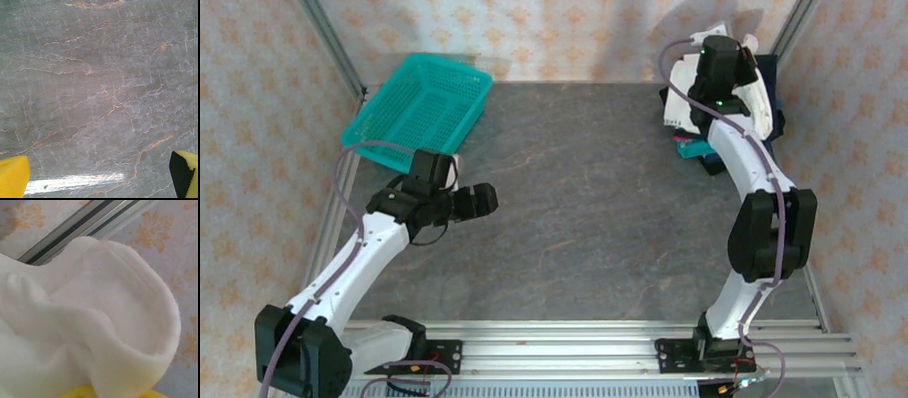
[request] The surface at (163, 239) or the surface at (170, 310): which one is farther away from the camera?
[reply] the surface at (163, 239)
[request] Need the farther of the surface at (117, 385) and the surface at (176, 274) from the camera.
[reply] the surface at (176, 274)
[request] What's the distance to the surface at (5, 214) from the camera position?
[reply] 0.375 m
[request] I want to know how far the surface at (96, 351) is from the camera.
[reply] 0.084 m
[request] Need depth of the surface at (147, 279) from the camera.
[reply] 0.090 m
